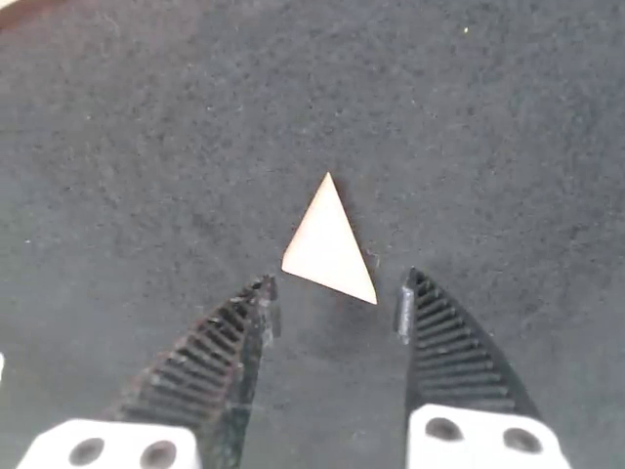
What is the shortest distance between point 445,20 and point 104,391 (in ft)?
0.60

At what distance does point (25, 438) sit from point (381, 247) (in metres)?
0.18

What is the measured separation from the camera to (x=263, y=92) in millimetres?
128

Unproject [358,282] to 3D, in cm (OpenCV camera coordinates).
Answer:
(1.9, 2.0, 15.8)

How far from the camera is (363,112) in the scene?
0.428ft

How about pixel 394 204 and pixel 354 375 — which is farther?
pixel 354 375

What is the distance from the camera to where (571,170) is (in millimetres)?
140

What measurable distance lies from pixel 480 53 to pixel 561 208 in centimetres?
5.9

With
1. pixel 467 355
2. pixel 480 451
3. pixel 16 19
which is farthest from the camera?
pixel 16 19

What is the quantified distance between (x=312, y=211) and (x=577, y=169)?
0.08m

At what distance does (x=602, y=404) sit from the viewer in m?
0.19

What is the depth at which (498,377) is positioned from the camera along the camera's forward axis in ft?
0.29

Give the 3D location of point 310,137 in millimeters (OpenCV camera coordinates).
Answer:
(1, -27, 134)

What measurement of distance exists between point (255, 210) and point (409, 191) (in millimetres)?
50

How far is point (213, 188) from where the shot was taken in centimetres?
14.1

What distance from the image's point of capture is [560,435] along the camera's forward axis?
198 mm

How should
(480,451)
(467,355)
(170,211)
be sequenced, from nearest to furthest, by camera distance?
(480,451)
(467,355)
(170,211)

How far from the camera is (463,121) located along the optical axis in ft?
0.43

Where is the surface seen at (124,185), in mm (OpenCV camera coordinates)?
(-57, -13, 140)

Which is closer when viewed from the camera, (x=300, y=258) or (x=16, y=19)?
(x=16, y=19)

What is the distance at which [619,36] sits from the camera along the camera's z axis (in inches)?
4.82

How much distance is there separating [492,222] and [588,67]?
5.2 cm

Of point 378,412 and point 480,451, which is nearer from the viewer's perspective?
point 480,451
